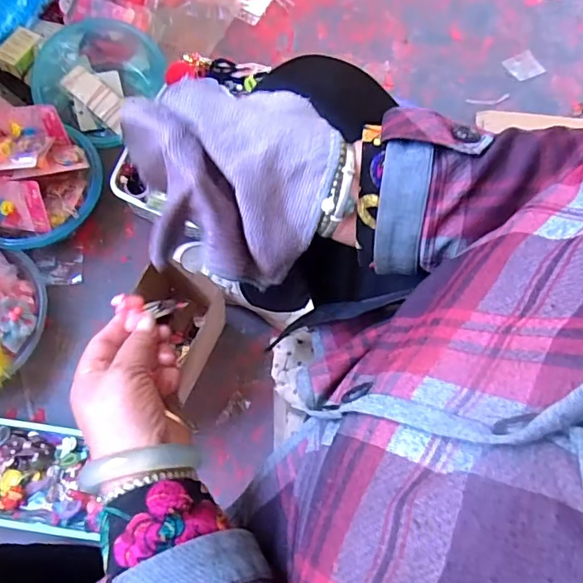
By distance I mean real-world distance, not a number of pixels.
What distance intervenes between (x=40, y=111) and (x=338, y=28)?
566mm

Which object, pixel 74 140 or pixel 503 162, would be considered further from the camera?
pixel 74 140

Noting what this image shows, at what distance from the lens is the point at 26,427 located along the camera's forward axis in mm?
683

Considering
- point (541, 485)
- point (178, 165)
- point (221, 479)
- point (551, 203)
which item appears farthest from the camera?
point (221, 479)

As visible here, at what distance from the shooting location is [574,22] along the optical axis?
107.2 cm

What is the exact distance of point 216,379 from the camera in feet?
2.524

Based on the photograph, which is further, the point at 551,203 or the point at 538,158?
the point at 538,158

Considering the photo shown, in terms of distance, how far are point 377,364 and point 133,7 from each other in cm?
97.9

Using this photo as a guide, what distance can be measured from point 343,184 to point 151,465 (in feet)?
0.674

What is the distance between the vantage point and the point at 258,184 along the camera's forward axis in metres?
0.324

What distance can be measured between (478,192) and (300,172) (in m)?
0.110

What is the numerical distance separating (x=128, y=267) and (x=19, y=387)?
0.252m

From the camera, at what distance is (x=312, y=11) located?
3.276 ft

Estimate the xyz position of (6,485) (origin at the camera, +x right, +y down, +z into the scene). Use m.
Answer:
(-0.378, 0.256, 0.653)

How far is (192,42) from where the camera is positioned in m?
1.015

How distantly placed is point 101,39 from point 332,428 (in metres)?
0.949

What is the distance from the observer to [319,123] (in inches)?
13.13

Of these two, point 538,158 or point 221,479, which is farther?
point 221,479

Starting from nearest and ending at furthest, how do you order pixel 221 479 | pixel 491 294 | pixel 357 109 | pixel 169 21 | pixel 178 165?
pixel 491 294
pixel 178 165
pixel 357 109
pixel 221 479
pixel 169 21

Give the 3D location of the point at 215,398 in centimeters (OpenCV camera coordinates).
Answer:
(-11.6, 16.1, 76.2)

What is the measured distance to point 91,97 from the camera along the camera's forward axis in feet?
2.842

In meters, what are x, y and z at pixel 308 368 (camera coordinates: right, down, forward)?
(0.011, 0.050, 0.334)

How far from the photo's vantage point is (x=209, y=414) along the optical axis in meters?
0.754
